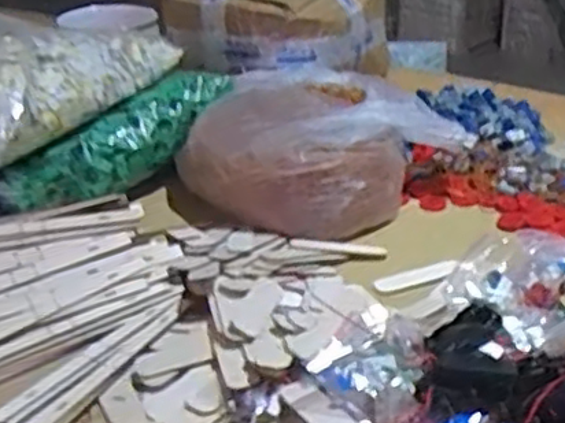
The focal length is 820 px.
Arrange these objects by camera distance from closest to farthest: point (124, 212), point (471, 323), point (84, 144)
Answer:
point (471, 323) < point (124, 212) < point (84, 144)

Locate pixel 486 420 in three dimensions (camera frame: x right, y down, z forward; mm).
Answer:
(145, 149, 570)

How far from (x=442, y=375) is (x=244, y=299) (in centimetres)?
22.9

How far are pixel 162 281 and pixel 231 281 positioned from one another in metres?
0.065

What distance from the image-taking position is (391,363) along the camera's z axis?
2.012 ft

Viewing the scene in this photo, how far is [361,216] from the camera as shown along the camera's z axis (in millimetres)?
884

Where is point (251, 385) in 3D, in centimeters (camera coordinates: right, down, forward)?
(-2.3, 13.5, 64.3)

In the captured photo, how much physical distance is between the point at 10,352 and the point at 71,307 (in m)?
0.063

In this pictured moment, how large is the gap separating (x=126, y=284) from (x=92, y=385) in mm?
120

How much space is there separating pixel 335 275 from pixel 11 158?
344 mm

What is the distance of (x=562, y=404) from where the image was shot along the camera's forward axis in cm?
54.4

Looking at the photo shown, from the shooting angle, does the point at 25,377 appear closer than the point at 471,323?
No

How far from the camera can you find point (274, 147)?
852 millimetres

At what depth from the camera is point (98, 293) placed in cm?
76.1

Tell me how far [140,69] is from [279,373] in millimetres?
473

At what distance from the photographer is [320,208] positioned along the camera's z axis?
865mm

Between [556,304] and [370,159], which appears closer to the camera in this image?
[556,304]

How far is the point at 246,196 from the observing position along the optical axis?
0.880 meters

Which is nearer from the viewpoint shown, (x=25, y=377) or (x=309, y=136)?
(x=25, y=377)

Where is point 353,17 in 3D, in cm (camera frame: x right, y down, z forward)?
(10.0, -27.3, 114.8)

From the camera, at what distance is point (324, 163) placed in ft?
2.829

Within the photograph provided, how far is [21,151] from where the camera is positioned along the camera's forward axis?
862 millimetres

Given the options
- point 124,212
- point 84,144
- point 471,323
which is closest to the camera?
point 471,323
